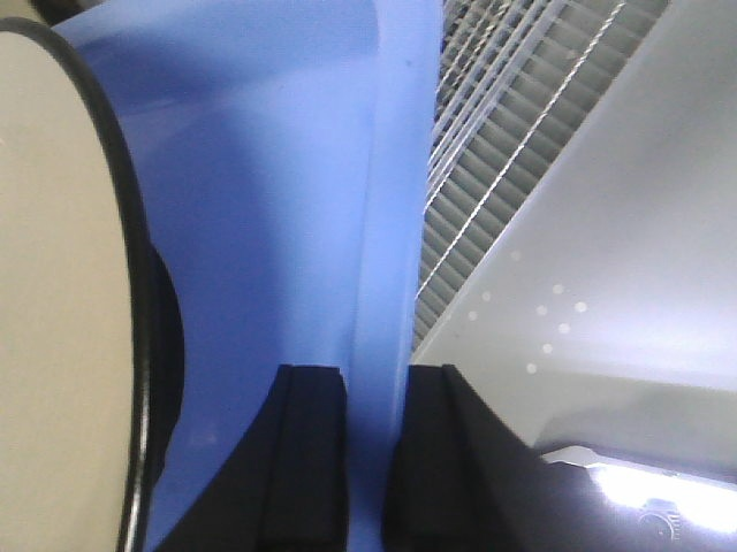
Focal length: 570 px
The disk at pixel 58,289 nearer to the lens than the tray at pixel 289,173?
yes
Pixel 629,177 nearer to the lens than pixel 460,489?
no
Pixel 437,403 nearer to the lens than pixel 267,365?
yes
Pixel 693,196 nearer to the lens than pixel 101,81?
no
